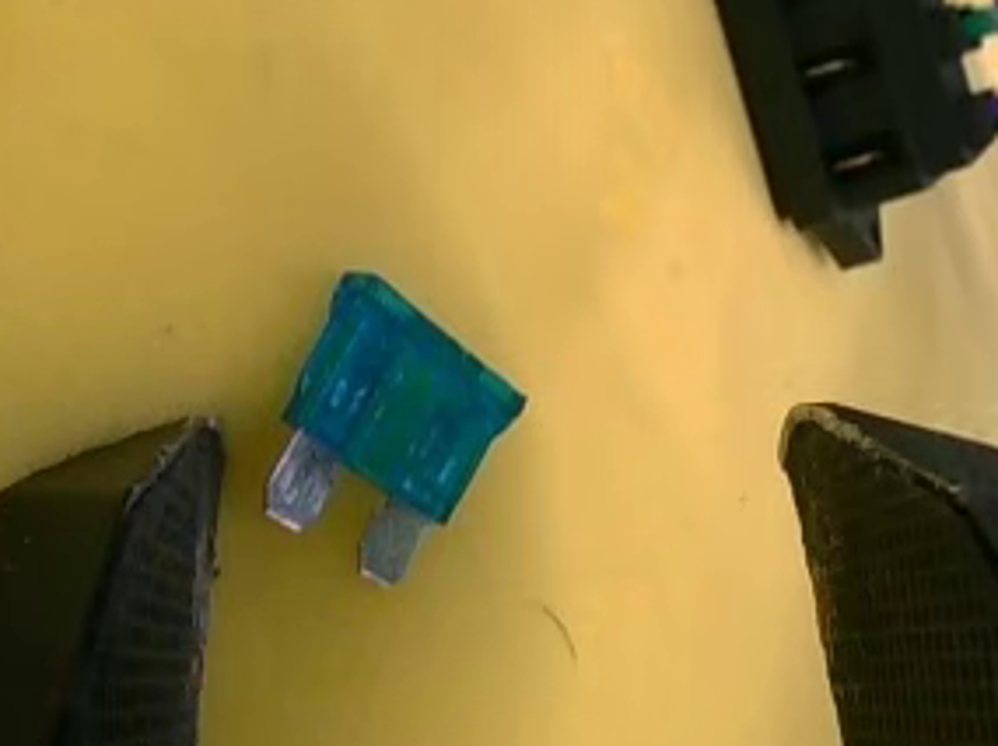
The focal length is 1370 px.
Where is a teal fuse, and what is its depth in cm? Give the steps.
Pixel: (393, 401)
Endpoints: (307, 528), (441, 331)
Apparent size = √((441 - 307)² + (528 - 331)²) = 238 px
Physical size ≈ 1.9 cm
Depth = focal length × physical size / apparent size = 1370 × 1.9 / 238 = 10.9 cm
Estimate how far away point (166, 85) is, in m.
0.103
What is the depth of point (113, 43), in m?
0.099
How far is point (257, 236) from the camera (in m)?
0.108
